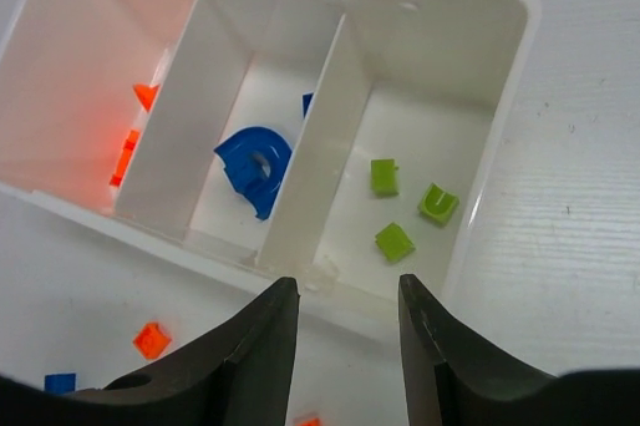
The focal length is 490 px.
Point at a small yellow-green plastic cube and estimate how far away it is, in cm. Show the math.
Location: (394, 243)
Edges: (383, 228), (404, 257)
Size in pixels = √((404 - 383)² + (257 - 228)²) = 36 px
True size ≈ 1.8 cm
Distance = focal length × true size / size in pixels = 490 × 1.8 / 36 = 24.5 cm
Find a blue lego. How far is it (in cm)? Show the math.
Location: (255, 156)
Edges: (234, 189), (288, 145)
Size in pixels = √((288 - 234)² + (189 - 145)²) = 70 px
True size ≈ 3.9 cm
Distance = focal length × true size / size in pixels = 490 × 3.9 / 70 = 27.3 cm
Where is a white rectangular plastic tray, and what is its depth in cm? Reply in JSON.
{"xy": [410, 56], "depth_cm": 24.8}
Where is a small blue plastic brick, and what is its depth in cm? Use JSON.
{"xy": [59, 384], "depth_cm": 30.7}
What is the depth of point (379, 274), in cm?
26.6
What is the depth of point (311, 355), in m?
0.273
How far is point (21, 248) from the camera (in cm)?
34.5
